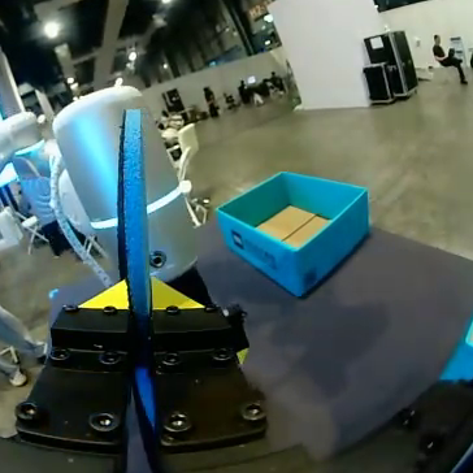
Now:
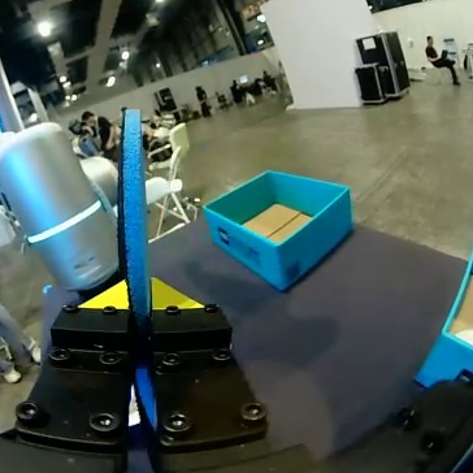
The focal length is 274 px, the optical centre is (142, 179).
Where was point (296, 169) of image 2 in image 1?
[306, 170]
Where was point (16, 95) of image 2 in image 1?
[23, 96]
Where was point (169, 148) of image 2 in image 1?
[178, 149]
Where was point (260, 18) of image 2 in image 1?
[267, 18]
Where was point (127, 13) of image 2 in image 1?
[134, 14]
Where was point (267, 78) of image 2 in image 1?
[274, 78]
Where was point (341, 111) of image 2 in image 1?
[349, 111]
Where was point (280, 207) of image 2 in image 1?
[294, 209]
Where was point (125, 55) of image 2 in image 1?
[132, 56]
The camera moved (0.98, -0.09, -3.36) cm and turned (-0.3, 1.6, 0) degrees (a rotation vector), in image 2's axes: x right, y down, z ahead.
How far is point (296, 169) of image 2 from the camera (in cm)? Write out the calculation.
Same point in image 1: (306, 170)
Lens distortion: too large to triangulate
Estimated depth ≈ 293.5 cm
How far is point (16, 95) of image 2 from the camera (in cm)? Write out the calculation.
Same point in image 1: (23, 96)
Lens distortion: too large to triangulate
Estimated depth ≈ 612.6 cm
